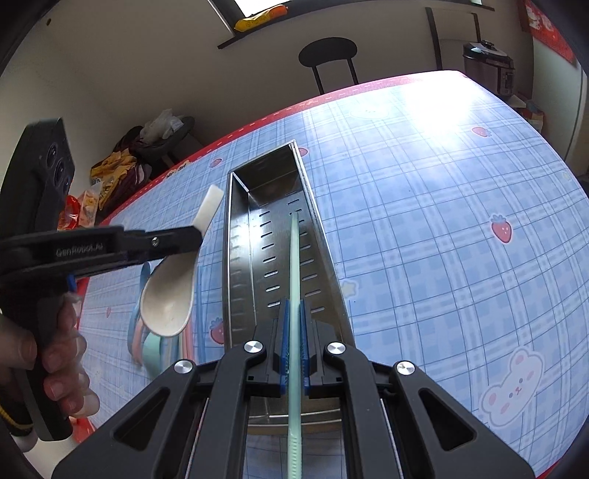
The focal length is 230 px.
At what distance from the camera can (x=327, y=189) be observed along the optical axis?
251mm

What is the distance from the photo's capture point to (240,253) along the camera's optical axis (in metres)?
0.226

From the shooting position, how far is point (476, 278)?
14.0cm

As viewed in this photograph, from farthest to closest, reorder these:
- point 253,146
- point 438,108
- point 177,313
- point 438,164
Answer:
point 253,146 → point 438,108 → point 438,164 → point 177,313

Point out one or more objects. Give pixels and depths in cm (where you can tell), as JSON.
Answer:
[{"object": "green chopstick", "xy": [295, 258]}, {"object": "metal tray", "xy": [236, 258], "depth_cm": 21.6}]

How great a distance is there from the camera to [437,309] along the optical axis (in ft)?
0.477

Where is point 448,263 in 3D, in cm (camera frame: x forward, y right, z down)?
(15.8, 13.0, 1.6)

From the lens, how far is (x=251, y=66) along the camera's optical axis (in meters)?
0.822

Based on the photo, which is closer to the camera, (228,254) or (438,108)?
(228,254)

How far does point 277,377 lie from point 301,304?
0.165 ft

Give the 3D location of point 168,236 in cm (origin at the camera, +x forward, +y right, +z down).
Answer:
(13.2, -8.1, -0.6)

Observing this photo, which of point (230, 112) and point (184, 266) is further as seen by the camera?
point (230, 112)

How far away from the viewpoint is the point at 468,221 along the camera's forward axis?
0.536 feet

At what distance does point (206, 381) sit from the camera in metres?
0.067

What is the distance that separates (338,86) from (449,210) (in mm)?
1050

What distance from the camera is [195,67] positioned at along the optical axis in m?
0.782

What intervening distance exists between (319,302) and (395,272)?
0.227 ft

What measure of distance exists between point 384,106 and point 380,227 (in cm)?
23.6
